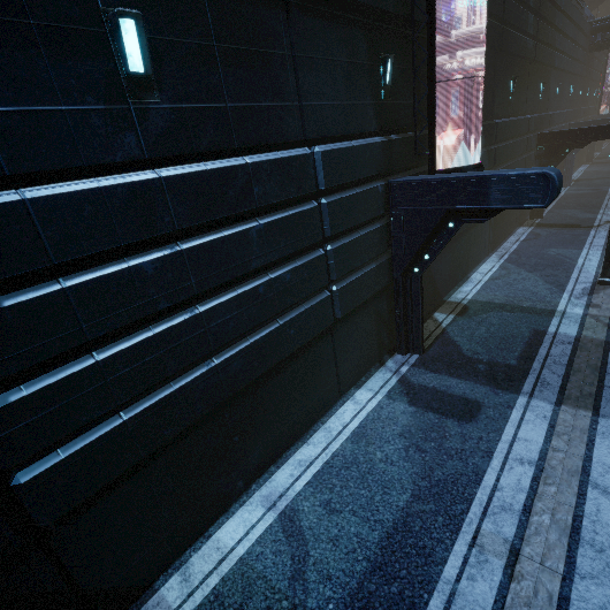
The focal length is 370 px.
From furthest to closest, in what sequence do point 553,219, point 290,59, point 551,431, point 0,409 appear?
point 553,219
point 551,431
point 290,59
point 0,409

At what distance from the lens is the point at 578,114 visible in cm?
3233

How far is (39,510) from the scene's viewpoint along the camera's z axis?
14.1 ft

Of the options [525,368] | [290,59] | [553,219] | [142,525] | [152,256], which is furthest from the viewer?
[553,219]

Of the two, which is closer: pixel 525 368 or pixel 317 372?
pixel 317 372

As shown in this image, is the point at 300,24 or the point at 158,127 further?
the point at 300,24

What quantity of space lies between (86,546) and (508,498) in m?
6.54

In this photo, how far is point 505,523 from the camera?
5.74 meters

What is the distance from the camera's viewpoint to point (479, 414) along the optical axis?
8.04 meters

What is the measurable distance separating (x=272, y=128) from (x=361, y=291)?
4.17m

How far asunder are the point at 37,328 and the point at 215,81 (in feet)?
13.3

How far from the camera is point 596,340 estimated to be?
9.90 metres

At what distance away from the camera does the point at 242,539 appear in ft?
20.6

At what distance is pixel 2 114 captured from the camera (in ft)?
12.5

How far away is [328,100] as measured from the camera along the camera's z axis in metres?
7.37

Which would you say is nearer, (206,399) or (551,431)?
(206,399)

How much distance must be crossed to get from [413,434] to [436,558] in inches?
105

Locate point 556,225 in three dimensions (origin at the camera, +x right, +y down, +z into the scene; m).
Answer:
(14.64, -4.62, 20.86)

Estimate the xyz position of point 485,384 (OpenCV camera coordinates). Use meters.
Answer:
(4.53, 2.01, 8.96)

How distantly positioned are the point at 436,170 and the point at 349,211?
3.71 metres

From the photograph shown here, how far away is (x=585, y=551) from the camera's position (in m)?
5.16

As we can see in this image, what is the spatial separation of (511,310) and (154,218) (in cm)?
1177

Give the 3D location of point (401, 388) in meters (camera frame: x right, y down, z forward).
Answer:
(2.51, 2.17, 9.37)
